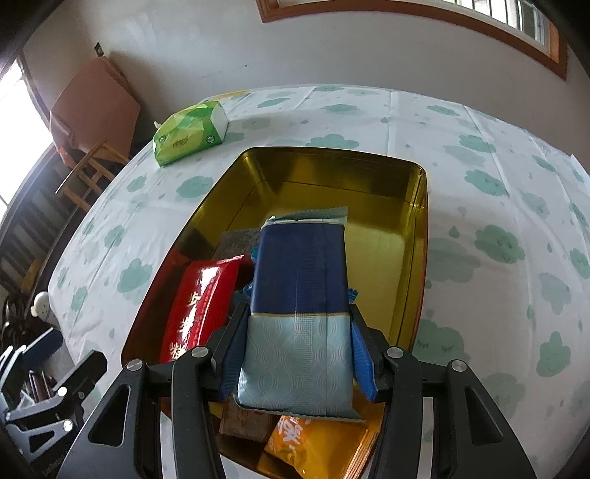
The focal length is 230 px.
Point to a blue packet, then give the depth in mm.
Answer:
[300,294], 112 mm

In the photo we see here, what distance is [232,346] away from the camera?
0.083 meters

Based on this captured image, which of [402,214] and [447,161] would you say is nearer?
[402,214]

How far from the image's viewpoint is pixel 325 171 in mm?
212

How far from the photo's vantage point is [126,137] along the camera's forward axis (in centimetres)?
145.1

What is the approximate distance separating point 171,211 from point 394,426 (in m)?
0.316

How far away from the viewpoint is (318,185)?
0.766 feet

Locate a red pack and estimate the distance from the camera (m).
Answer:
(199, 302), 0.144 m

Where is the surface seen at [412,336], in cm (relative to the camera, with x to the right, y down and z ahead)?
(5.9, 4.4, 9.8)

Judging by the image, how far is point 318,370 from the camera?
91 mm

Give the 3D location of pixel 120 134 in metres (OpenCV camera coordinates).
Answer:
(-1.586, -1.039, 1.385)

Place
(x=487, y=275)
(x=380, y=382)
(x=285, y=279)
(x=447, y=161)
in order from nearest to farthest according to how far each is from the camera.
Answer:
(x=380, y=382)
(x=285, y=279)
(x=487, y=275)
(x=447, y=161)

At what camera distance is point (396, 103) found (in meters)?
0.328

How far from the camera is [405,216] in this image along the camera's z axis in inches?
7.72

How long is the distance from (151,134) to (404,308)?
2557mm

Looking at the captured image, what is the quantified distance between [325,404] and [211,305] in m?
0.094

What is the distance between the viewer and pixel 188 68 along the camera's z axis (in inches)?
41.80

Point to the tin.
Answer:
(420,228)

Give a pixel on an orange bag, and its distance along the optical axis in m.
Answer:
(302,438), 0.085 m

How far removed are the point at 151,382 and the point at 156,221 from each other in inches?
10.41

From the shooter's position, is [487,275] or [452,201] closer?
[487,275]
